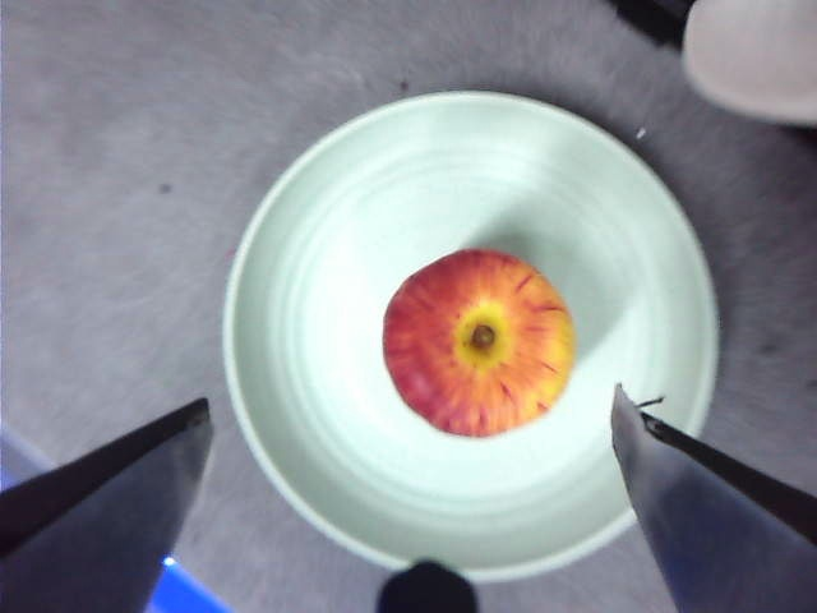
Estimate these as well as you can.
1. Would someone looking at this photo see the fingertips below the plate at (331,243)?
Yep
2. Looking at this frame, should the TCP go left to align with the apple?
Nope
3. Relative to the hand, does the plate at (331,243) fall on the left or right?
left
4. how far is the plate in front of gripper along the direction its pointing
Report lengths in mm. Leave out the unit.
134
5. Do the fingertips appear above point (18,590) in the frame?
Yep
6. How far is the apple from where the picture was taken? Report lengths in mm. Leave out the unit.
193
